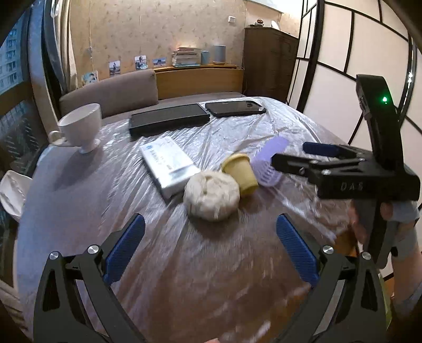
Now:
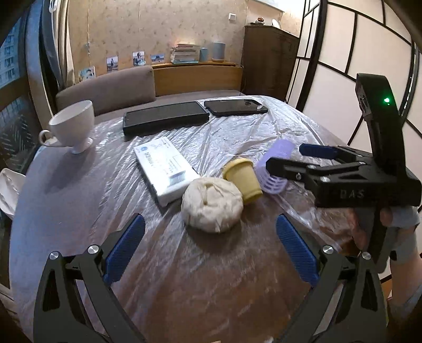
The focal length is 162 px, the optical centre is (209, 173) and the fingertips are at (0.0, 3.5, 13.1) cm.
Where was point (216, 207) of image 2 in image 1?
[215, 197]
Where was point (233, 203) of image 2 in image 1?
[230, 193]
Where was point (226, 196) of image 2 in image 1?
[224, 187]
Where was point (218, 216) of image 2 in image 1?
[217, 204]
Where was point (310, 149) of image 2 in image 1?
[312, 147]
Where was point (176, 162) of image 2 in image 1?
[179, 158]
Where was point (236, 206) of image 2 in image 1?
[233, 196]
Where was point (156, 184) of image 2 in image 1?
[160, 178]
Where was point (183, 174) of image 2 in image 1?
[185, 169]
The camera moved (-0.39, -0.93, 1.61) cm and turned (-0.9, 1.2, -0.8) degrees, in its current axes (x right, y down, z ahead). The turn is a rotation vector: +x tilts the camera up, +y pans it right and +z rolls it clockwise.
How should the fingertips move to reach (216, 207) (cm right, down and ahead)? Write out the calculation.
In image 1: (215, 197)
Lens distortion: small
Without the rotation = (215, 197) rotated by (0.9, -1.2, 0.8) degrees = (211, 194)
Parallax in y = 194 - 207 = -13 px
Pixels from centre = 194 - 173 = 21 px
Depth = (focal length · move down - pixels from centre · move ahead) / parallax = (162 · (-0.93) - 21 · 1.61) / (-13) = (-150.66 - 33.81) / (-13) = -184.47 / (-13) = 14.2 cm
Right of the camera = (x - centre x) · depth / focal length = (216 - 209) · 14.2 / 162 = 0.6 cm
Down from the camera = (y - centre y) · depth / focal length = (207 - 173) · 14.2 / 162 = 3.0 cm
From the fingertips = (right, down, depth) - fingertips = (0.6, 3.0, 14.2) - (0.0, 3.5, 13.1) = (0.6, -0.5, 1.1) cm
Between the fingers? maybe
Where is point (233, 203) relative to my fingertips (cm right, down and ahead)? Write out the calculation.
In image 1: (230, 193)
Lens distortion: small
Without the rotation = (230, 193) rotated by (0.9, -1.2, 0.8) degrees = (226, 191)
Parallax in y = 191 - 203 = -12 px
Pixels from centre = 191 - 173 = 18 px
Depth = (focal length · move down - pixels from centre · move ahead) / parallax = (162 · (-0.93) - 18 · 1.61) / (-12) = (-150.66 - 28.98) / (-12) = -179.64 / (-12) = 15.0 cm
Right of the camera = (x - centre x) · depth / focal length = (233 - 209) · 15.0 / 162 = 2.2 cm
Down from the camera = (y - centre y) · depth / focal length = (203 - 173) · 15.0 / 162 = 2.8 cm
From the fingertips = (right, down, depth) - fingertips = (2.2, 2.8, 15.0) - (0.0, 3.5, 13.1) = (2.2, -0.7, 1.9) cm
Between the fingers? no
